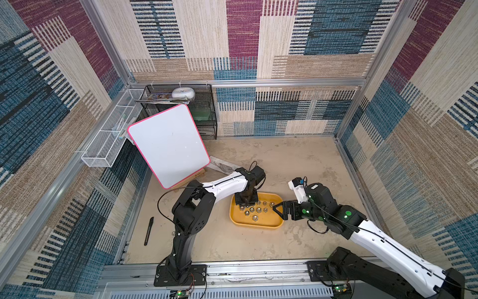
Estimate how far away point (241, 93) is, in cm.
102.6
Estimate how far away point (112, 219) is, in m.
0.828
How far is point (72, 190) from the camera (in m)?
0.637
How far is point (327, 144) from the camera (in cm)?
120.1
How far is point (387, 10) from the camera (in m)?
0.748
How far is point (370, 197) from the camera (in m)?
0.984
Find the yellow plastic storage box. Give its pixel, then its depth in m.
(261, 214), 0.905 m
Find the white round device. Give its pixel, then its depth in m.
(188, 94), 0.895 m
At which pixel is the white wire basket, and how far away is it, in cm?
(102, 151), 71.4 cm
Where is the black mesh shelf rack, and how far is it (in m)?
(156, 101), 0.807 m
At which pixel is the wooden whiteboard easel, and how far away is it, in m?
(203, 171), 1.007 m
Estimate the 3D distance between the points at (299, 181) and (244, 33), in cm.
64.7
